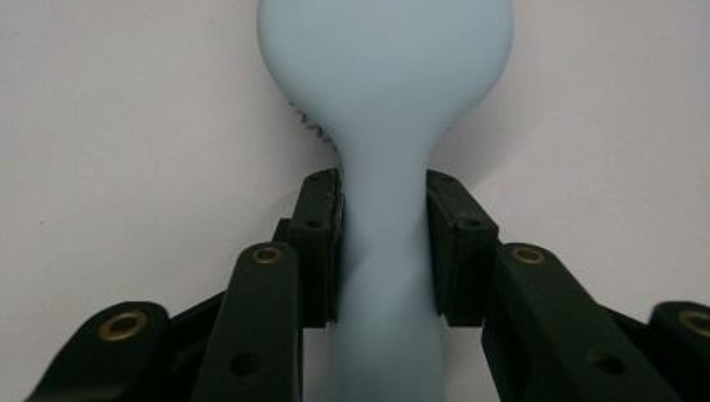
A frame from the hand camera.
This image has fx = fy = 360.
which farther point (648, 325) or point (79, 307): point (79, 307)
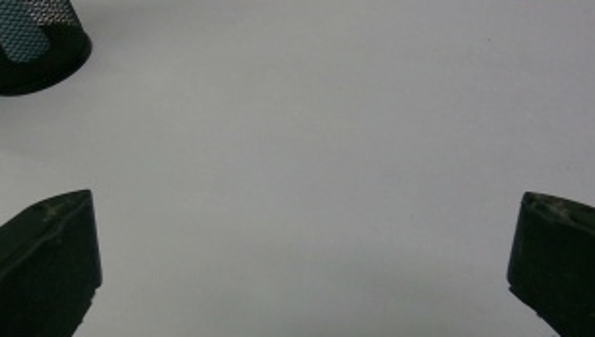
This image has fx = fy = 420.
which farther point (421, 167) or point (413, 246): point (421, 167)
